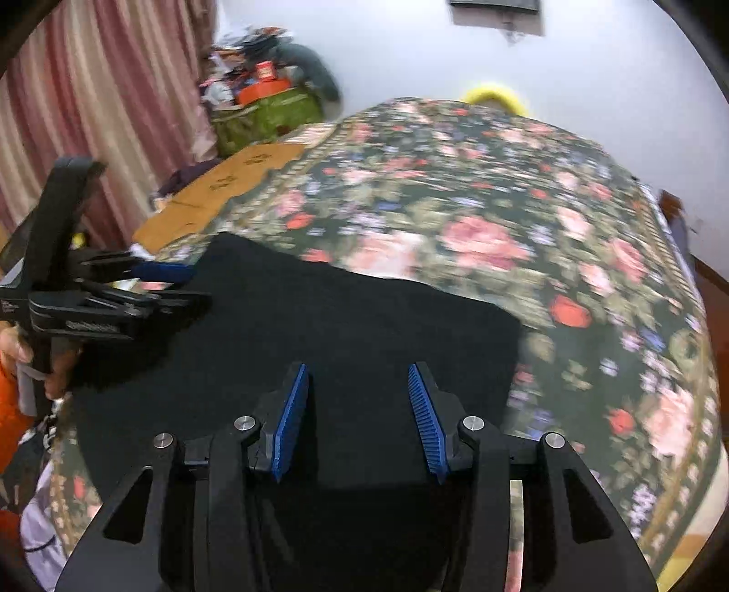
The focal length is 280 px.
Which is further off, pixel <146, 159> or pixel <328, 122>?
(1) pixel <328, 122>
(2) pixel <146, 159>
(1) pixel <328, 122>
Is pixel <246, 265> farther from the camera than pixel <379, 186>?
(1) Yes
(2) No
(2) No
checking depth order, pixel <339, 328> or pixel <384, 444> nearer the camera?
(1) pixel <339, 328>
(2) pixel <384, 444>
(2) pixel <384, 444>
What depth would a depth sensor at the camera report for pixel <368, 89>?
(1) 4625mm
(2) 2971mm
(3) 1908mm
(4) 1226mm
(4) 1226mm
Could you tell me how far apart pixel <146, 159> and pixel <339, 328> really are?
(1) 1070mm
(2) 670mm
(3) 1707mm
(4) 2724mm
(3) 1707mm
